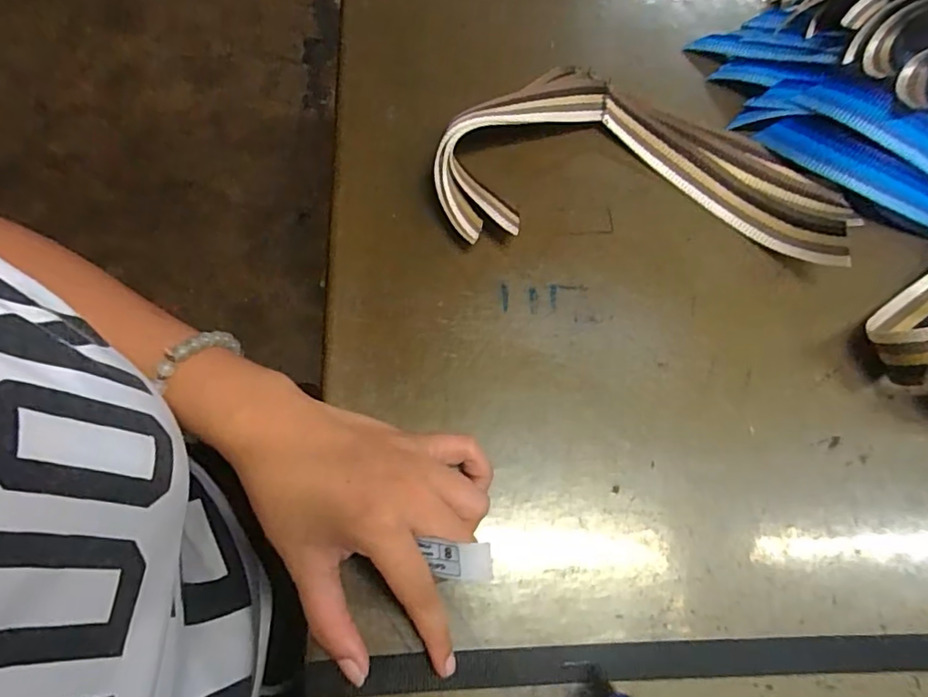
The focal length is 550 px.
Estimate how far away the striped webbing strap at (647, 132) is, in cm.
34.9
